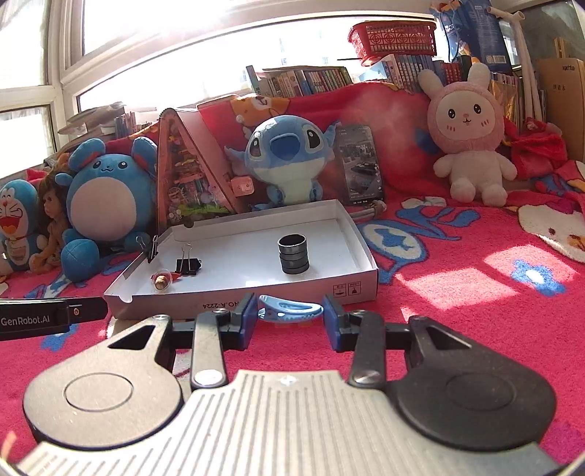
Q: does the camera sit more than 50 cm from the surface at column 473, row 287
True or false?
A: false
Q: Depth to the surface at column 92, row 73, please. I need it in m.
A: 0.654 m
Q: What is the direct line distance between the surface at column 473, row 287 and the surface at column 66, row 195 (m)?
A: 0.712 m
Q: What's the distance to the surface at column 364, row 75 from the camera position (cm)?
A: 56.1 cm
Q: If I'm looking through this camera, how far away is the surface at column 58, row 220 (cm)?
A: 45.3 cm
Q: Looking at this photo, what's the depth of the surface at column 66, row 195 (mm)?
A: 440 mm
